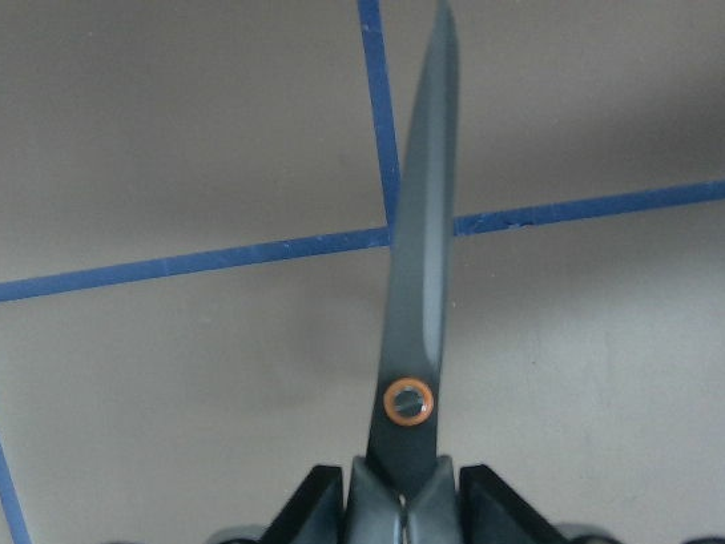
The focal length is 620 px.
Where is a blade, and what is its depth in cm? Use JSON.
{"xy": [402, 451], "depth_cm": 13.9}
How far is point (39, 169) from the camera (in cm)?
31.5
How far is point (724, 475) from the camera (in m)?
0.349
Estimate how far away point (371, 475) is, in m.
0.139
